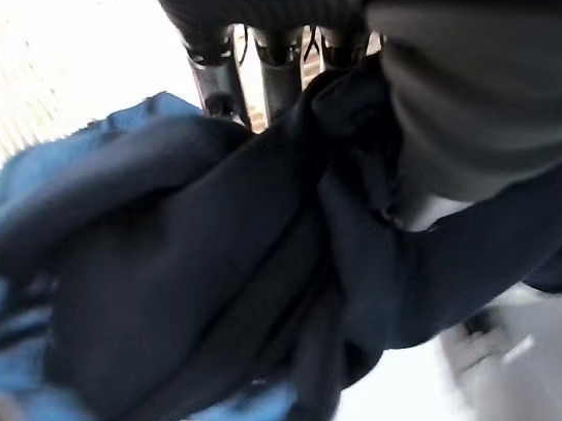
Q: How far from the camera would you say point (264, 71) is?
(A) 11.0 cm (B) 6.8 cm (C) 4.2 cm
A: A
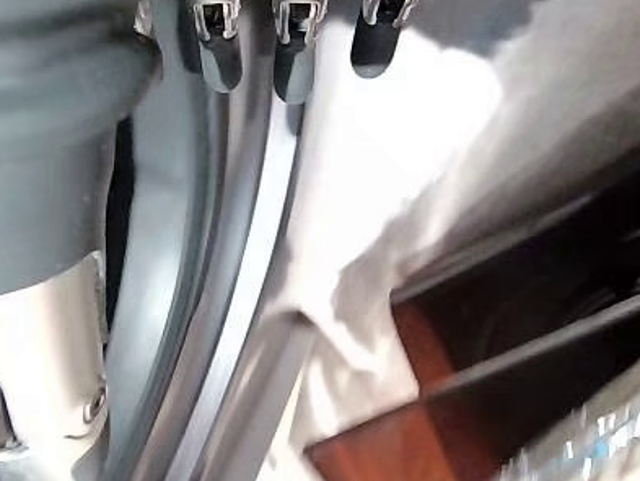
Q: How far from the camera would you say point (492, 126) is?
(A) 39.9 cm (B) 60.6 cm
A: B
